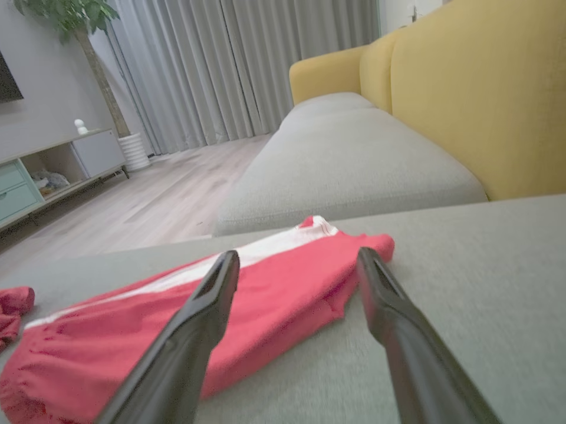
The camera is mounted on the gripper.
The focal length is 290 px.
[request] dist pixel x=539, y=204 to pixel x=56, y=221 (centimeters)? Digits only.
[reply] 269
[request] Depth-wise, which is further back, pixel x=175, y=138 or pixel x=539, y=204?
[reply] pixel x=175, y=138
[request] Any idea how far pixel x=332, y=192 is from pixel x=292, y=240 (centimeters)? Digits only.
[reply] 26
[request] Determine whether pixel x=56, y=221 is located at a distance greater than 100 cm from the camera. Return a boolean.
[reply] true
